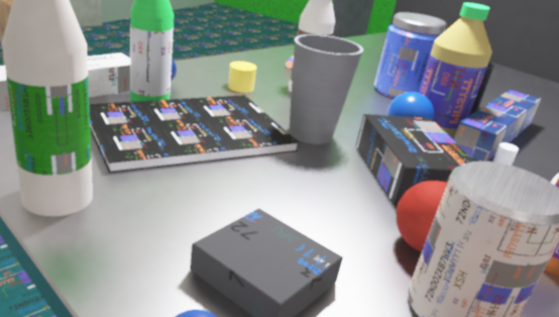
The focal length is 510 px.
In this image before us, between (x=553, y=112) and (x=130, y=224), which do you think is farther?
(x=553, y=112)

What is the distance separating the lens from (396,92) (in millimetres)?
796

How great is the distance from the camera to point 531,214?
31.1cm

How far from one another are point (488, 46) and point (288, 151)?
28.4 centimetres

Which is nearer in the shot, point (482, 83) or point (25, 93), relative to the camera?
point (25, 93)

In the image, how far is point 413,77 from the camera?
0.78 m

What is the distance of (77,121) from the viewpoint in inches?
15.32

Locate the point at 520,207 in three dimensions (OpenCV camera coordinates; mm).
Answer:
(143, 30, 316)

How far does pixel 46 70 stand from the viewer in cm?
35.6

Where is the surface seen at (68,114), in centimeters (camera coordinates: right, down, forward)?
(-16.2, -3.4, 38.0)

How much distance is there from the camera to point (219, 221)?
17.46 inches

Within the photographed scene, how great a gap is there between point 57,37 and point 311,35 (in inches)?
13.06

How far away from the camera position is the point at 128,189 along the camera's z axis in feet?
1.53

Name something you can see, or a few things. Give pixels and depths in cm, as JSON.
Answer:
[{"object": "box", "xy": [408, 151], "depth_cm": 53.1}, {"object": "cup", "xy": [320, 85], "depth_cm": 57.5}]

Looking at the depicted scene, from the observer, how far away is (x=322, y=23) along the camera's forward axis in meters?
0.71

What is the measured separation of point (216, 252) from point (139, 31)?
34.4 centimetres

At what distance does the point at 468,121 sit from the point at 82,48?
18.26 inches
